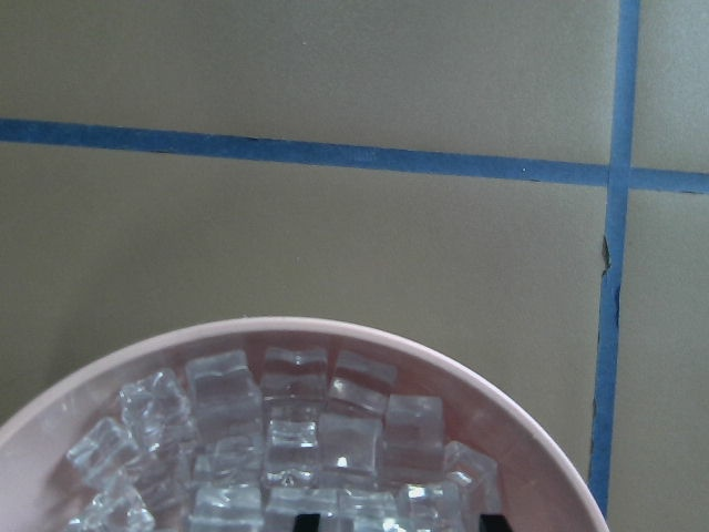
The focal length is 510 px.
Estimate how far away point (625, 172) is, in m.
0.244
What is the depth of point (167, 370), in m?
0.172
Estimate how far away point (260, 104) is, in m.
0.231
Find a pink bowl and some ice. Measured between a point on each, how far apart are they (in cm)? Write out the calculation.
Pink bowl: pixel (547, 498), depth ≈ 16.3 cm
Ice: pixel (414, 427), depth ≈ 18.6 cm
Gap in the image plane ≈ 4.3 cm
Depth gap = 18.6 - 16.3 = 2.3 cm
Straight-line distance = √(gap in the image plane² + depth gap²) = √(4.3² + 2.3²) = 4.9 cm
